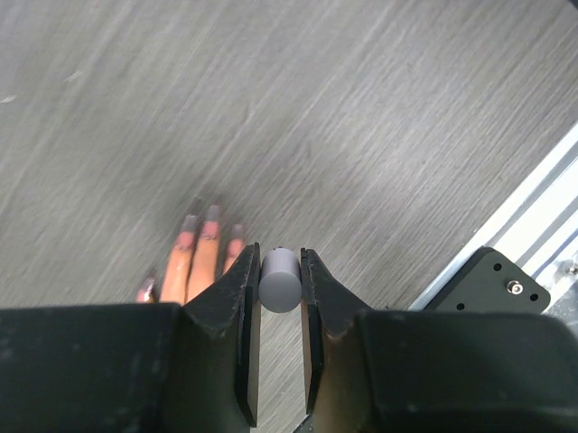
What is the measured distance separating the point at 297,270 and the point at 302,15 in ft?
0.594

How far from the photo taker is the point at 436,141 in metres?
0.247

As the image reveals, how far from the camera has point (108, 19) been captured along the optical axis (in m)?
0.228

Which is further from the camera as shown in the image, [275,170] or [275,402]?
[275,402]

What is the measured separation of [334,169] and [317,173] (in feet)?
0.041

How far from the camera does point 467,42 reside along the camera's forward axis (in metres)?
0.234

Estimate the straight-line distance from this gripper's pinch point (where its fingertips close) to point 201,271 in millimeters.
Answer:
111

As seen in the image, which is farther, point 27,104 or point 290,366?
point 290,366

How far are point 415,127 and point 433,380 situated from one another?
239 mm

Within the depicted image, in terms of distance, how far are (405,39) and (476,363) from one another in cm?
24.8

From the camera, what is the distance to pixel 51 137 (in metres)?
0.242

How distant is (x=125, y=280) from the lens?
0.264m

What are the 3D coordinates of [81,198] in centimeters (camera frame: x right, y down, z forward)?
(-14.9, -1.3, 25.1)

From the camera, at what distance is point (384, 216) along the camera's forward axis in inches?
10.16

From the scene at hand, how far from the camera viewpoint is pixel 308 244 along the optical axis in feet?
0.858

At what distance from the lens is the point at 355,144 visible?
0.808 feet

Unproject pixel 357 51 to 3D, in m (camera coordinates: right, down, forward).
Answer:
(0.044, -0.109, 0.234)

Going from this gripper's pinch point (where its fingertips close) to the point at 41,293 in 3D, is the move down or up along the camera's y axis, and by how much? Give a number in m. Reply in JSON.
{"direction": "down", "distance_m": 0.041}

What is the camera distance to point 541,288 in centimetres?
26.1

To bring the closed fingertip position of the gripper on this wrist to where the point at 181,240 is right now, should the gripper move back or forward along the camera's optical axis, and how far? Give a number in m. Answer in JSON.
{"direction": "forward", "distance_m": 0.088}

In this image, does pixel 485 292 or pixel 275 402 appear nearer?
pixel 485 292

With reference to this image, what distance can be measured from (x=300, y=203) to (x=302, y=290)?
0.140 m

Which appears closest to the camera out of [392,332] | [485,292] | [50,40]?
[392,332]

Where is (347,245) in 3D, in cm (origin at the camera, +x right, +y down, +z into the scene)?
(4.2, 2.2, 26.2)

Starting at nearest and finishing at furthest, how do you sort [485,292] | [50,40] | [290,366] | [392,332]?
[392,332] < [50,40] < [485,292] < [290,366]

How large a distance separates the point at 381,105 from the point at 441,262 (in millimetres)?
125

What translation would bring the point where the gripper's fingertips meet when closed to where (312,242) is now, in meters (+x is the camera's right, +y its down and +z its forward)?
(0.019, 0.001, 0.112)
